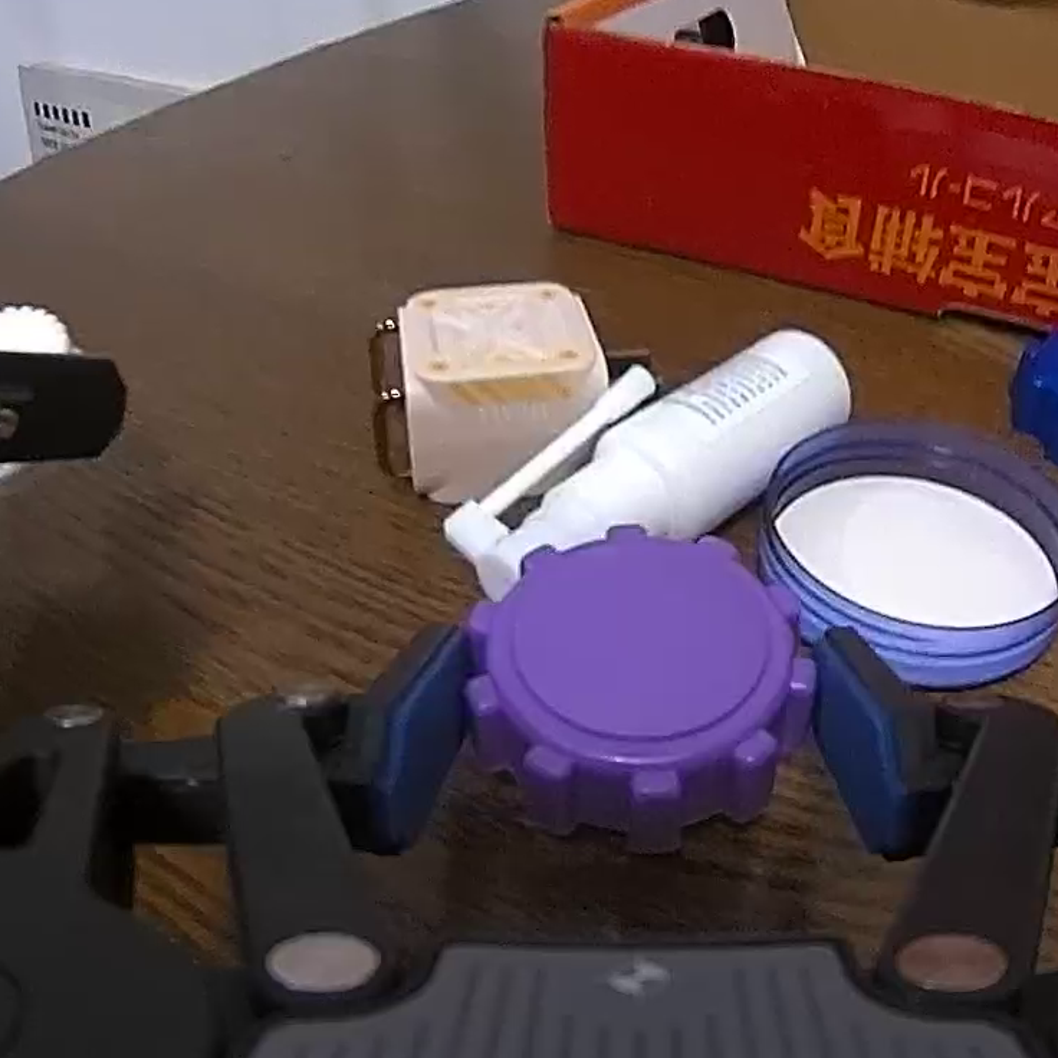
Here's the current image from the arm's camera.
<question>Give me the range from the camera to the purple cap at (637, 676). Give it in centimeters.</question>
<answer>13.8 cm</answer>
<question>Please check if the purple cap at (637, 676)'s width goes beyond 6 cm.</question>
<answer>no</answer>
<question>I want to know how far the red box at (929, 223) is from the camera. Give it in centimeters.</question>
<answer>30.1 cm</answer>
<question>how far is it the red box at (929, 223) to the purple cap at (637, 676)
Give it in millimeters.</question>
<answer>203 mm</answer>
